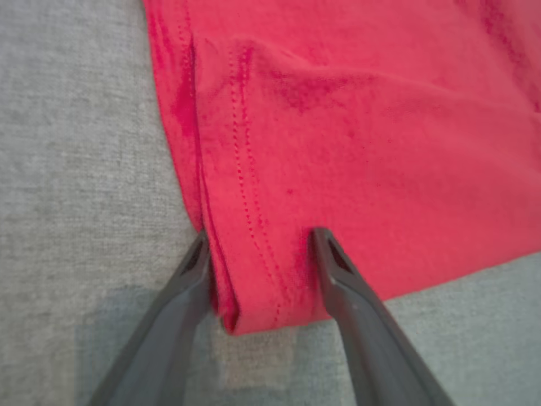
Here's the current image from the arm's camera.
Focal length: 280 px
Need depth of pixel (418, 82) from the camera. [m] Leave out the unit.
0.131
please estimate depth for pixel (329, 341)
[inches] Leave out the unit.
3.9
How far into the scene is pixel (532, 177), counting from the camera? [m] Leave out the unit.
0.150
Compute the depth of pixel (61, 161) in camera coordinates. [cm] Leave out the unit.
8.2
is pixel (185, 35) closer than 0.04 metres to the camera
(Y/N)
N
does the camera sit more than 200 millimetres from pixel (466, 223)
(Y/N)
N
